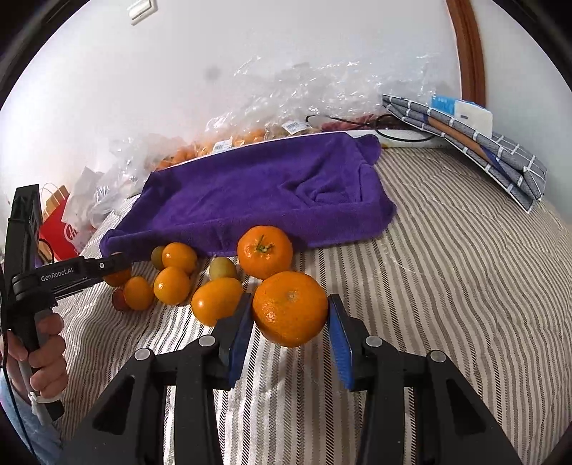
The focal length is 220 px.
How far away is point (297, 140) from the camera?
1.046 ft

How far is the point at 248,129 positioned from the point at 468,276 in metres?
0.450

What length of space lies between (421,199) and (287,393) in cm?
22.8

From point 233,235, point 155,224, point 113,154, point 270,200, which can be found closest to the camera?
point 233,235

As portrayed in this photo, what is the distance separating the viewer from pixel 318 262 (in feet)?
0.590

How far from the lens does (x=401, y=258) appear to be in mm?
163

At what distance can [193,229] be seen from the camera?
0.192m

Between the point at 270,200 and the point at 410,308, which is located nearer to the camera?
the point at 410,308

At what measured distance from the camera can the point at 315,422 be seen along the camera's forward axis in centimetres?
9.1

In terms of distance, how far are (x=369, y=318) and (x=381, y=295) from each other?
21 millimetres

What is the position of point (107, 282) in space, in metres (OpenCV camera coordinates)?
(-0.198, 0.042, 0.174)

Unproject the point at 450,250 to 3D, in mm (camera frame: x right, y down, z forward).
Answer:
(140, 7, 155)

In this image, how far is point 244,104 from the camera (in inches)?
16.69

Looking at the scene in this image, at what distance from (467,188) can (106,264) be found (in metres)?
0.423

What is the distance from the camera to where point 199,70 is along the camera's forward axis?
375 mm

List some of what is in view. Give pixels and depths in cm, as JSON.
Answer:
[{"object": "bed", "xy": [447, 269], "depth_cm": 14.3}]

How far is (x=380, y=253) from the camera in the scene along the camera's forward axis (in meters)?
0.172

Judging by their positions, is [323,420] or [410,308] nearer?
[323,420]
